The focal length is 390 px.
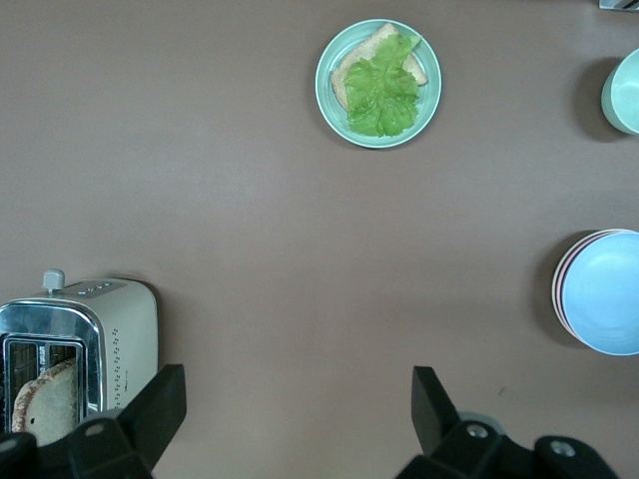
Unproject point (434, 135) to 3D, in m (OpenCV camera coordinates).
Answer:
(0.185, -0.179, 0.635)

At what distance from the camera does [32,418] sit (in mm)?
468

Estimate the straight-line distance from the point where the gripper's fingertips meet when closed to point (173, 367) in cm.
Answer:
5.2

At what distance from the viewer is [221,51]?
628 mm

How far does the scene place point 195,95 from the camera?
0.635 metres

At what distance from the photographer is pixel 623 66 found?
590 millimetres

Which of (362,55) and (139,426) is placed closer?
(139,426)

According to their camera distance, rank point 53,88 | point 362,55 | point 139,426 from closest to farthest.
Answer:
point 139,426
point 362,55
point 53,88

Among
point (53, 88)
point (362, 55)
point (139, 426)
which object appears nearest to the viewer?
point (139, 426)

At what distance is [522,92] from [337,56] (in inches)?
12.08

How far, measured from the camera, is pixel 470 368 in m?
0.669

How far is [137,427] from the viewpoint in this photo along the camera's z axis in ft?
0.378

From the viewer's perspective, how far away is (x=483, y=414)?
26.64 inches

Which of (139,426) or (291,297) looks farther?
(291,297)

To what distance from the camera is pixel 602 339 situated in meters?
0.630

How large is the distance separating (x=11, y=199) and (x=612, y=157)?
3.323 feet

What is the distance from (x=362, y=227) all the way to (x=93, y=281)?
0.446 metres

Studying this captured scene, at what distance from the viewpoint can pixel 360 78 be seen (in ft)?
1.945

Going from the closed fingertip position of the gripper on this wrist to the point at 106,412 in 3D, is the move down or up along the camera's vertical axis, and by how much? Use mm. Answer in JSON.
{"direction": "down", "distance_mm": 155}

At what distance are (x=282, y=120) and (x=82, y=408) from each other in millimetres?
508

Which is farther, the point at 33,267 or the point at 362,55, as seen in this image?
the point at 33,267

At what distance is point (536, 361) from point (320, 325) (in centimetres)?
38.0

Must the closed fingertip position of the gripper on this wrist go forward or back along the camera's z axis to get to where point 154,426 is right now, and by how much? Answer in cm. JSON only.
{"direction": "back", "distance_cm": 4.0}

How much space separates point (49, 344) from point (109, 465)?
1.704 feet

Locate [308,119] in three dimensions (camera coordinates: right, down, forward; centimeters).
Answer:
(-2.4, -20.5, 63.5)

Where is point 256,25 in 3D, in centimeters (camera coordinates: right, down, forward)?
(-10.8, -35.5, 62.3)

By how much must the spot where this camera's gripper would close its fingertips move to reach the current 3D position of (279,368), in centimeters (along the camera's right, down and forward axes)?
(-6.6, 15.6, 50.9)
